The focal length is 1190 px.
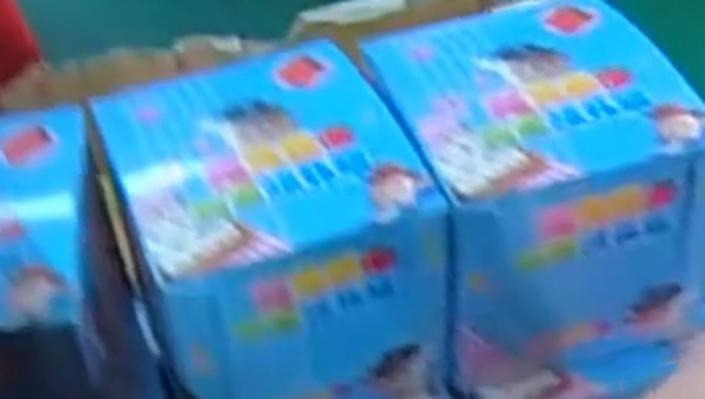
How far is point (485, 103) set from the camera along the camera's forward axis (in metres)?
0.627

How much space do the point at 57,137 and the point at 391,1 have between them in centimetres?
56.3

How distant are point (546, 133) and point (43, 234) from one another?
25.3 cm

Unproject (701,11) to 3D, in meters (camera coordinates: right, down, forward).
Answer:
(0.486, -0.261, 1.708)

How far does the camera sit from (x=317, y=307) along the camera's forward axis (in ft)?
1.938

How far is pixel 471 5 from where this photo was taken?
1.150 metres

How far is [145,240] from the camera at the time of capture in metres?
0.563

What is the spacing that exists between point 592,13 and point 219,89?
0.218m

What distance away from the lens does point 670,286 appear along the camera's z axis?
25.46 inches

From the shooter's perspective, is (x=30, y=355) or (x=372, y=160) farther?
(x=372, y=160)

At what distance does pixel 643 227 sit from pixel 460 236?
10.2 cm

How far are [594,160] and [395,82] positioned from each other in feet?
0.397

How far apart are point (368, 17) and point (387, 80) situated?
49.9cm

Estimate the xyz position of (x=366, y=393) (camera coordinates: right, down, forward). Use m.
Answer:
(0.007, 0.104, 0.635)

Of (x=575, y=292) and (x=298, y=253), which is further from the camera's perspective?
(x=575, y=292)

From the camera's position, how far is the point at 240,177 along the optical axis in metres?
0.592

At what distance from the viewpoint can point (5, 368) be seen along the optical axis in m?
0.540

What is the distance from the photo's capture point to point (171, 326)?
0.569 meters

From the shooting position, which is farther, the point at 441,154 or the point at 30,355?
the point at 441,154

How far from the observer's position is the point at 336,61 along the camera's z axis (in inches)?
26.12

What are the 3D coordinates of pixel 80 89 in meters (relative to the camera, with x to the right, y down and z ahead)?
(-0.254, -0.103, 1.108)
